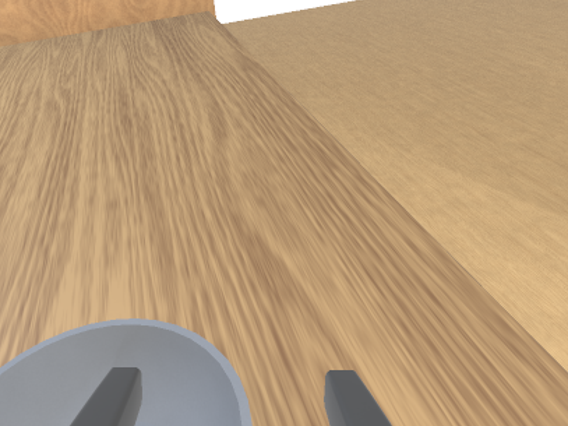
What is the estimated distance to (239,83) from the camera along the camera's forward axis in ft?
1.59

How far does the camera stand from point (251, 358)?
19.5 cm

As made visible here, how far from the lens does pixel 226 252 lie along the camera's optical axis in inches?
10.07

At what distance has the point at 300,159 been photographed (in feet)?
1.11

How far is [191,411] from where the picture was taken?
163 mm

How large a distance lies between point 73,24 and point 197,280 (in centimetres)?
68.4

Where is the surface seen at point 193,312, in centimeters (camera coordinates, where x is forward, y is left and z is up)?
(21.9, 4.3, -4.7)

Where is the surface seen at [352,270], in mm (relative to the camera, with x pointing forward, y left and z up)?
(238, -33, -29)

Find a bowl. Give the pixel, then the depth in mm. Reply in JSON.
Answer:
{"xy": [35, 412], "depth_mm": 160}

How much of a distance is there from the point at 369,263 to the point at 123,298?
0.12 m

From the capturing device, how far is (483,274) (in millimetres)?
1408

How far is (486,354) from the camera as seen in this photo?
0.19 metres

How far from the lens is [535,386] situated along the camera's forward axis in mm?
179
